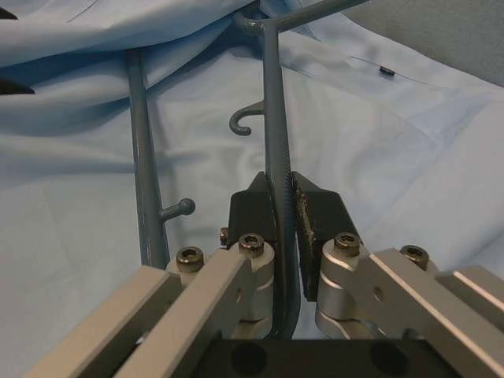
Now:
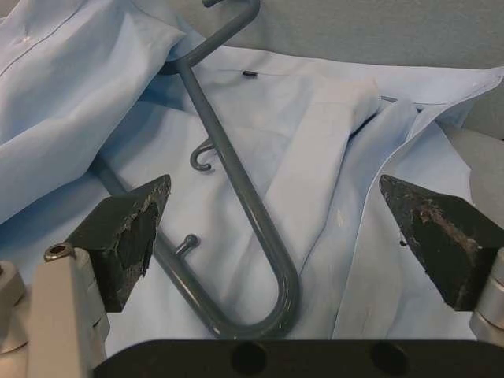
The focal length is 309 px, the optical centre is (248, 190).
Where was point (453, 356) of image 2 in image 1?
on the gripper
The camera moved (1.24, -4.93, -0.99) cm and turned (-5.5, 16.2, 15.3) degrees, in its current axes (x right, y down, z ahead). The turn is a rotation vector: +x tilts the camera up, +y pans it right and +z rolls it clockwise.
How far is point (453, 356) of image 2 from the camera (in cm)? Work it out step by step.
In image 1: it moves with the camera, so can't triangulate
Depth by eye ≈ 4.6 cm
